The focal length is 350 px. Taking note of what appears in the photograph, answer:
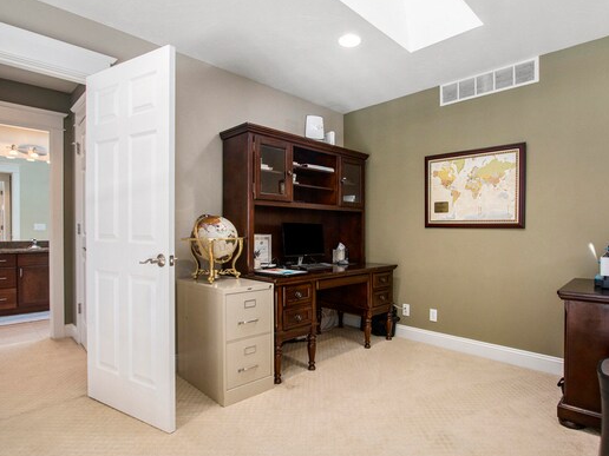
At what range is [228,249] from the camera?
268 centimetres

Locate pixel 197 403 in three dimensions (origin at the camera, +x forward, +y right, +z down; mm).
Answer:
(2335, -688, 1148)

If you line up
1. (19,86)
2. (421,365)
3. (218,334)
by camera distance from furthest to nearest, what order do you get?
(19,86)
(421,365)
(218,334)

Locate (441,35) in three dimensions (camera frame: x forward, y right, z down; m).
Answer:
(2.60, 1.04, -1.44)

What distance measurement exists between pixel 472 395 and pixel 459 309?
1012mm

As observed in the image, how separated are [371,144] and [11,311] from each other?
4.91 m

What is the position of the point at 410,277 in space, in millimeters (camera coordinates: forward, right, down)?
(3607, 1114, 521)

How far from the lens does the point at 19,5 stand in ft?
7.58

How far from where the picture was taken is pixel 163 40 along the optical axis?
2.81 meters

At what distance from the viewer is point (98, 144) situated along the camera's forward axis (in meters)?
2.40

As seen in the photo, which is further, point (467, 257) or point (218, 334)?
point (467, 257)

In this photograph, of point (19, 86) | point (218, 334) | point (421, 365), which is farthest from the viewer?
point (19, 86)

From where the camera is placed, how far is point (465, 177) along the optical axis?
317cm

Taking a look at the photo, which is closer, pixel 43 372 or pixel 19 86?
pixel 43 372

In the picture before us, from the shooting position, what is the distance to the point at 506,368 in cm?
277

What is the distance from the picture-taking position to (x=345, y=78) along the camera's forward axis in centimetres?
334

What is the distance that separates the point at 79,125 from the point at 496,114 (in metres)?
3.87

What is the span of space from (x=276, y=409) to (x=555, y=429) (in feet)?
5.36

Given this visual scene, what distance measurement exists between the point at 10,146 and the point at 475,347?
21.6ft

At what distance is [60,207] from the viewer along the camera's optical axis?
3.84m

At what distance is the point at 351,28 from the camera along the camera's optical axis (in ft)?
8.24

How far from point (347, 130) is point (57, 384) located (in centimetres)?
364

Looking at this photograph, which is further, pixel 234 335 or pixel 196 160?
pixel 196 160
